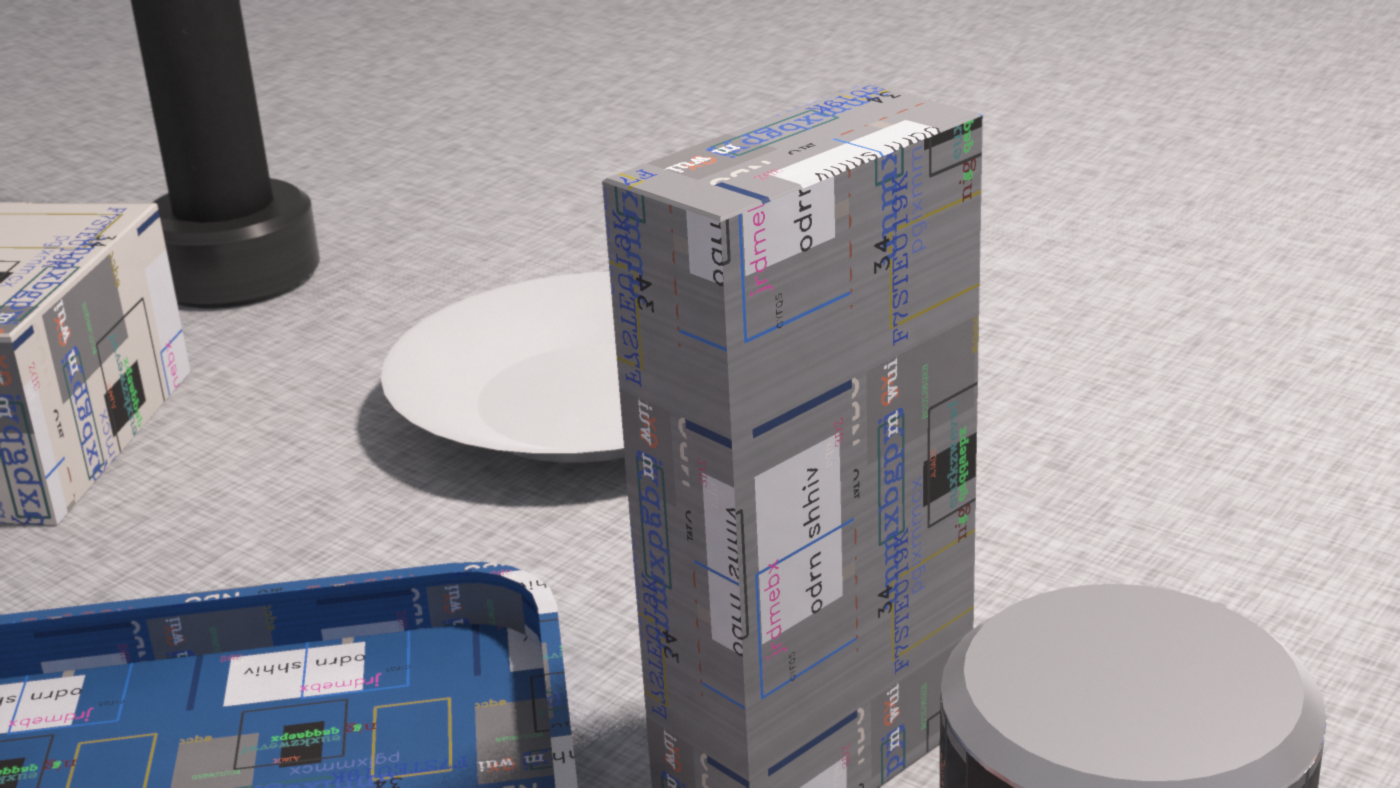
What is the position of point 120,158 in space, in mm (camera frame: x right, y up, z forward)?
(-308, 125, 975)

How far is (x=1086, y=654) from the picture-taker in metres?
0.327

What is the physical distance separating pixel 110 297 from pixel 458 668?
0.224 meters

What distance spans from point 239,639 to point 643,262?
0.221 m

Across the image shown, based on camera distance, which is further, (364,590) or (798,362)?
(364,590)

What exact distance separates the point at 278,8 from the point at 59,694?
78.4 centimetres

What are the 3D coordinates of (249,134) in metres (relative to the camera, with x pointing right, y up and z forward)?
(-0.192, 0.110, 0.780)

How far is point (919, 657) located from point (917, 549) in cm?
3.4

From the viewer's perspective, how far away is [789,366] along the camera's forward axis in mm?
407

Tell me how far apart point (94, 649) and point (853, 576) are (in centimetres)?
24.1

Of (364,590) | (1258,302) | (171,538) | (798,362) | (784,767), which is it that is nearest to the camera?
(798,362)

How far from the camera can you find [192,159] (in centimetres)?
77.2

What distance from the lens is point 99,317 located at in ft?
2.158

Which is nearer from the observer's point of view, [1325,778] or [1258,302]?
[1325,778]

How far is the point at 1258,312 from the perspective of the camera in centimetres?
73.2

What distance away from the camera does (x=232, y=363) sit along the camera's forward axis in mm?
740

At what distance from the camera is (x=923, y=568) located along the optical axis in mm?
468

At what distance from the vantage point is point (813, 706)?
0.453 m

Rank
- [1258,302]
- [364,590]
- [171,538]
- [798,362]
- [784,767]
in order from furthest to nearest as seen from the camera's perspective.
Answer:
[1258,302] → [171,538] → [364,590] → [784,767] → [798,362]

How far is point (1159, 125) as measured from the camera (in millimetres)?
934

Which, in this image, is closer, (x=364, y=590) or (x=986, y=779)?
(x=986, y=779)

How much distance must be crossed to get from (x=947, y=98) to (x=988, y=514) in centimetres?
43.5

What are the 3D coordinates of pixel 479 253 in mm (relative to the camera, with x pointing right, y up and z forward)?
(-100, 64, 830)
